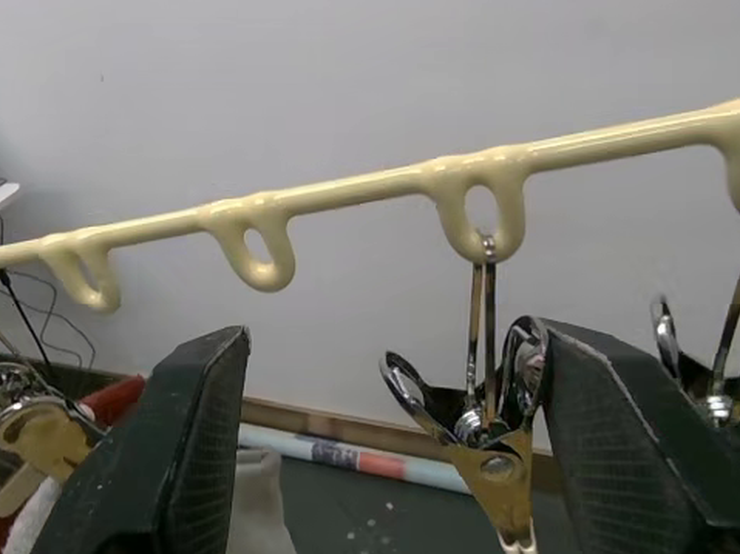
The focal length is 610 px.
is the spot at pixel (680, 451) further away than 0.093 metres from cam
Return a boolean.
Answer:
false
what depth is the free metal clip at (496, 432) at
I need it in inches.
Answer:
About 4.5 inches.
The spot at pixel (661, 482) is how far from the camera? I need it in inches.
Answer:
Roughly 2.6 inches.
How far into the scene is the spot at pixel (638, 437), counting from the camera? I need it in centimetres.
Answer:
Around 7.1 centimetres.
